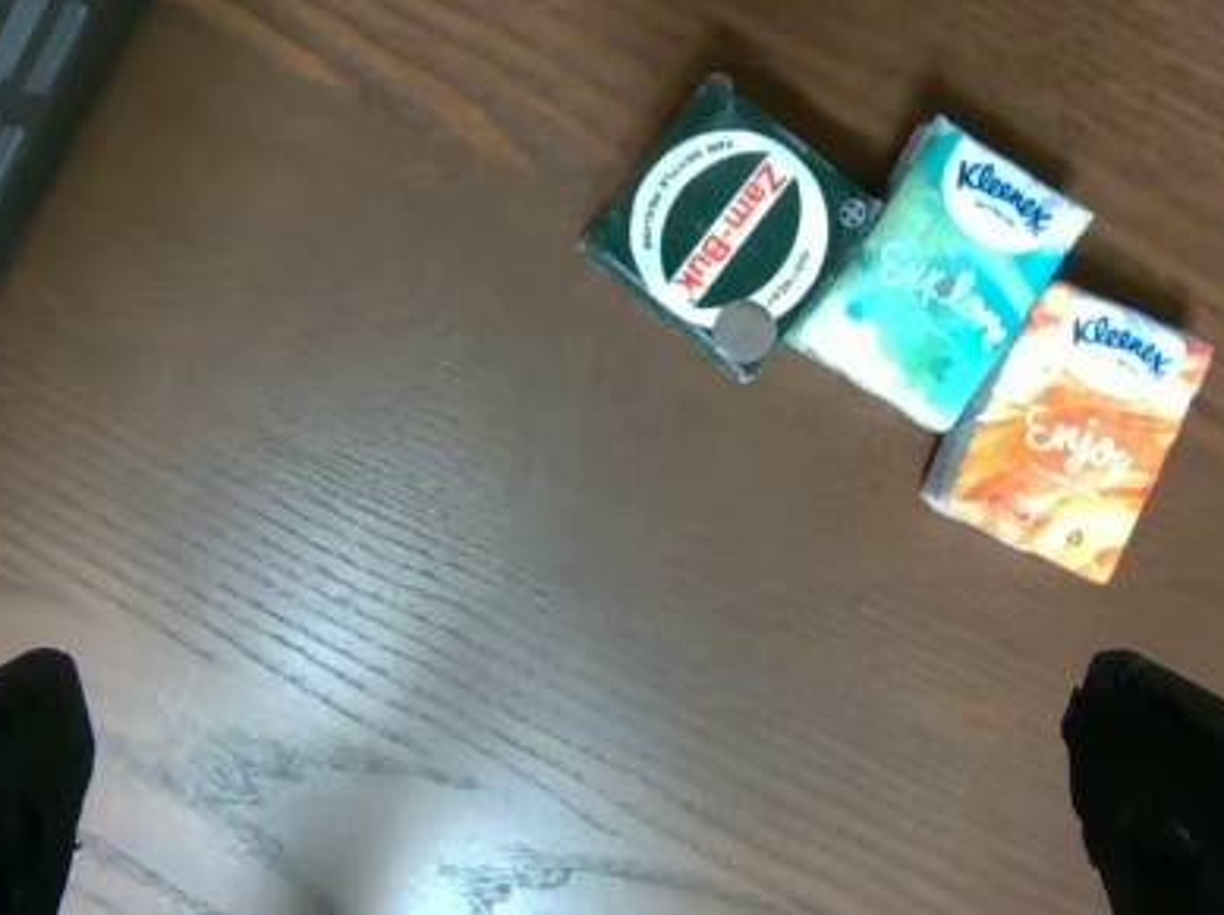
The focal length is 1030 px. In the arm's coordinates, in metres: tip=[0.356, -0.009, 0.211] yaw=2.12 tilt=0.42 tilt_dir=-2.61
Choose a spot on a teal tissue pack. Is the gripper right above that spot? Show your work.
Teal tissue pack: at (914, 322)
Where the gripper would land: (557, 437)
Offset right in the image ≈ 0.098 m
Offset up in the image ≈ 0.036 m
Image right, in the arm's axes = (cos(yaw), sin(yaw)) = (cos(2.12), sin(2.12)) = (-0.522, 0.853)
Image up, in the arm's axes = (-sin(yaw), cos(yaw)) = (-0.853, -0.522)
Move = offset right × image right + offset up × image up = 0.098 × (-0.522, 0.853) + 0.036 × (-0.853, -0.522) = (-0.082, 0.065) m
New position = tip + move = (0.356, -0.009) + (-0.082, 0.065) = (0.274, 0.056) m
Distance to move = √((-0.082)² + 0.065²) = 0.105 m
Lined up (within 0.02 m)? 0.105 ≥ 0.02, so no
